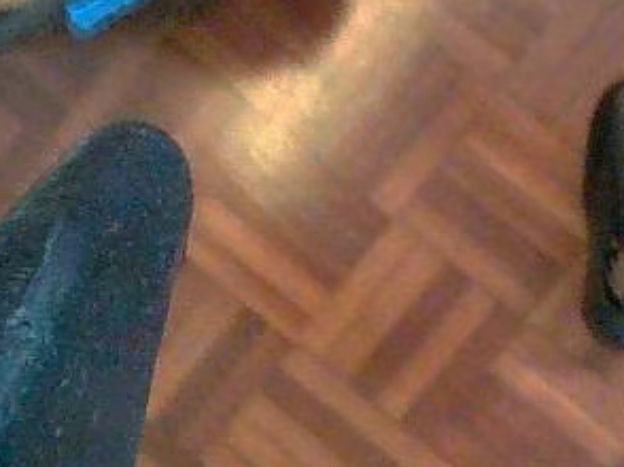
Is the spot at 584,344 more remote from the camera than the spot at 28,410? Write 1 for yes and 0 for no.
1

How much distance separates the camera from the spot at 249,147?
64.3 cm

distance the spot at 249,147 and the spot at 323,465
24.8 cm

